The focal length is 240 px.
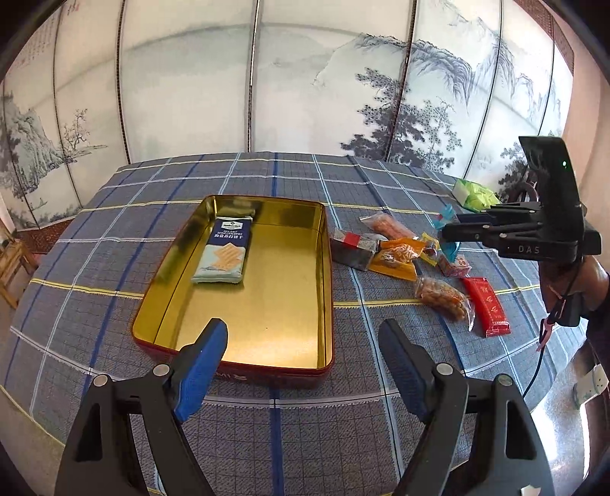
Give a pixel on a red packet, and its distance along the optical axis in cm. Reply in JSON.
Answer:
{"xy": [488, 305], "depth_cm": 25.9}

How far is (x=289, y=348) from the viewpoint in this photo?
220 mm

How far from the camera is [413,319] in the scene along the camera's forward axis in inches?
9.94

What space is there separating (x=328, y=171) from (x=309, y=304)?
1.284 feet

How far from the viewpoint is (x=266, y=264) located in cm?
29.8

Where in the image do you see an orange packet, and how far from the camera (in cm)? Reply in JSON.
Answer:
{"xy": [397, 256], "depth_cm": 29.8}

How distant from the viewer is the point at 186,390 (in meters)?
0.063

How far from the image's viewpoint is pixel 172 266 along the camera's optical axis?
0.238 meters

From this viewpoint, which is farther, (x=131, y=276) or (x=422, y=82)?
(x=422, y=82)

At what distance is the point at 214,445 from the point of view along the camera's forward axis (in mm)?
139

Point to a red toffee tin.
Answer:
[324, 263]

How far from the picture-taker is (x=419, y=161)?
0.811 m

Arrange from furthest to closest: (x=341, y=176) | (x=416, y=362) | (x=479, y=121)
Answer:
(x=479, y=121) > (x=341, y=176) > (x=416, y=362)

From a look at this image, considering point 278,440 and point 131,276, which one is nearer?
point 278,440

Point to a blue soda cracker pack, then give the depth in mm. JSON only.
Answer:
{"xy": [225, 252], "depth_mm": 281}

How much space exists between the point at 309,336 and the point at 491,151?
1.238 meters

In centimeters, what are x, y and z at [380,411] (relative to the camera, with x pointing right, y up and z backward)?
(7.1, -14.0, -17.5)

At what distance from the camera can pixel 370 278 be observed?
297 millimetres

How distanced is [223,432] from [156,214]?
0.365 m

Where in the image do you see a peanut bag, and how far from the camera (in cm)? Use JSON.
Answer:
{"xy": [444, 298], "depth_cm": 25.9}

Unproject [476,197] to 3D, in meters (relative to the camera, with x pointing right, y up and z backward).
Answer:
(0.450, 0.160, -0.475)

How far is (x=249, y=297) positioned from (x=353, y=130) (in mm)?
703
